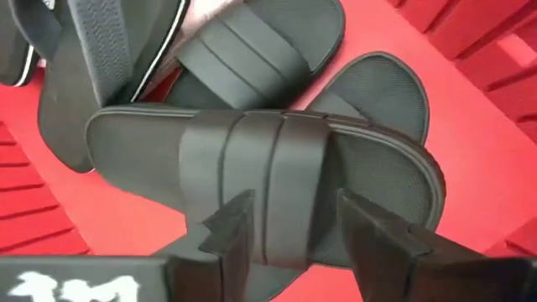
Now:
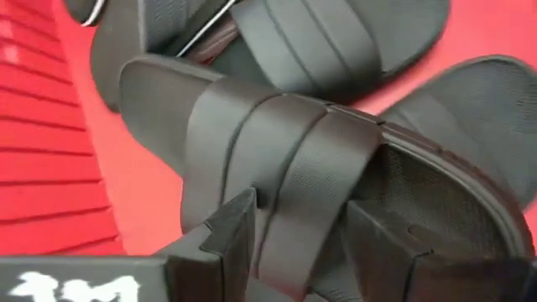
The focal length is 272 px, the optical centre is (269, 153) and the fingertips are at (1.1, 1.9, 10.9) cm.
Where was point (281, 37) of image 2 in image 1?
[225, 66]
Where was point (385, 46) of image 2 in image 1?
[306, 52]
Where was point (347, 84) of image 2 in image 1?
[286, 91]
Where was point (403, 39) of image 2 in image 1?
[316, 45]
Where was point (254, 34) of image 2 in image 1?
[201, 68]
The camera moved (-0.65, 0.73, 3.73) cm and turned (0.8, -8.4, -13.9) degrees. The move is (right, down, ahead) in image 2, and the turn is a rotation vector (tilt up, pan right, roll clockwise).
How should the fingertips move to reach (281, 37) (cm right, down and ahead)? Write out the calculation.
Same point in image 1: (225, 66)
Lens distortion: small
Corrected for the turn = (225, 66) rotated by (-0.8, 8.4, 13.9) degrees = (286, 68)
Shift in y = 68 - 37 = 31 px
Pixels from centre = 68 - 153 = -85 px
Depth = (focal length * move down - pixels from centre * move ahead) / shift = (272 * 0.73 - (-85) * 3.73) / 31 = (198.56 - (-317.05)) / 31 = 515.61 / 31 = 16.6 cm
Right of the camera = (x - centre x) * depth / focal length = (281 - 269) * 16.6 / 272 = 0.7 cm
Down from the camera = (y - centre y) * depth / focal length = (37 - 153) * 16.6 / 272 = -7.1 cm
From the fingertips = (right, down, depth) - fingertips = (0.7, -7.1, 16.6) - (1.1, 1.9, 10.9) = (-0.4, -9.0, 5.7) cm
Is that point where the fingertips would close? no
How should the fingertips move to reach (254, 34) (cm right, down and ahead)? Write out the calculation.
Same point in image 1: (201, 68)
Lens distortion: small
Corrected for the turn = (201, 68) rotated by (-0.8, 8.4, 13.9) degrees = (263, 65)
Shift in y = 65 - 34 = 31 px
Pixels from centre = 65 - 153 = -88 px
Depth = (focal length * move down - pixels from centre * move ahead) / shift = (272 * 0.73 - (-88) * 3.73) / 31 = (198.56 - (-328.24)) / 31 = 526.8 / 31 = 17.0 cm
Right of the camera = (x - centre x) * depth / focal length = (254 - 269) * 17.0 / 272 = -0.9 cm
Down from the camera = (y - centre y) * depth / focal length = (34 - 153) * 17.0 / 272 = -7.4 cm
From the fingertips = (right, down, depth) - fingertips = (-0.9, -7.4, 17.0) - (1.1, 1.9, 10.9) = (-2.0, -9.3, 6.1) cm
Is that point where the fingertips would close? no
